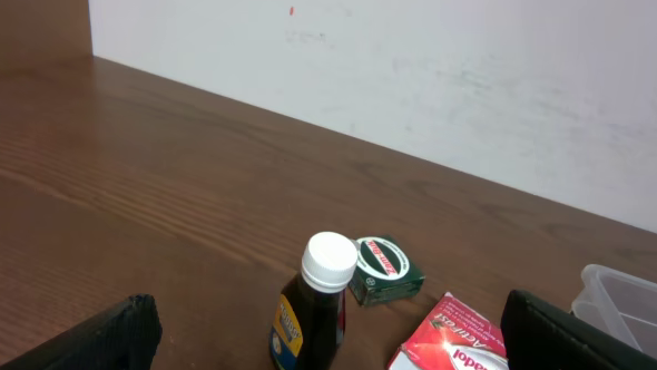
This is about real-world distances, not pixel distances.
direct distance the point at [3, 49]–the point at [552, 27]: 30 inches.
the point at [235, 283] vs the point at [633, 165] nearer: The point at [235, 283].
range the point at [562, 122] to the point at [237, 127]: 19 inches.
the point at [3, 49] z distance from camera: 20 inches.
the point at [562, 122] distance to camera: 21 inches.
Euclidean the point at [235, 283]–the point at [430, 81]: 16 inches.
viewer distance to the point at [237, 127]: 22 inches.
